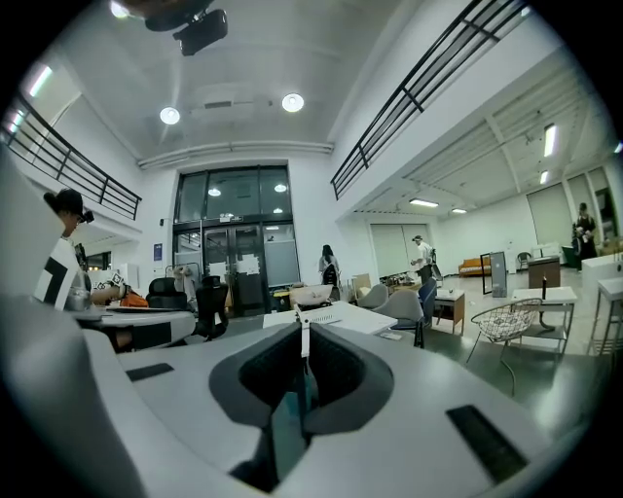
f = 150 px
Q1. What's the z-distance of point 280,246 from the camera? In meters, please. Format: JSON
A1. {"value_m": 3.893}

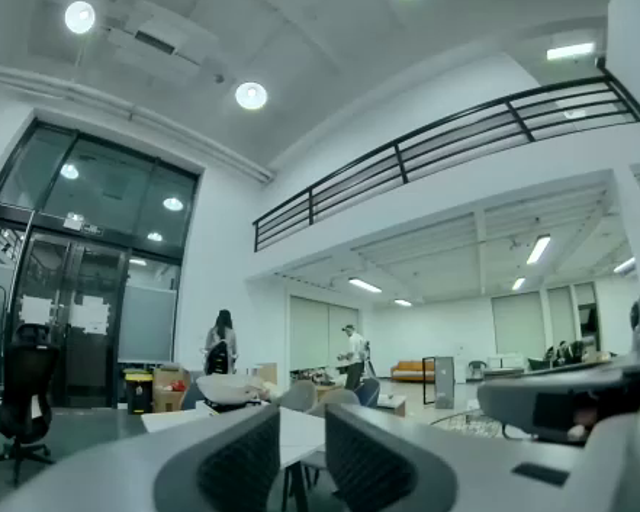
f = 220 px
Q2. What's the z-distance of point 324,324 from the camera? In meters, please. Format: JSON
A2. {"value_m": 5.434}

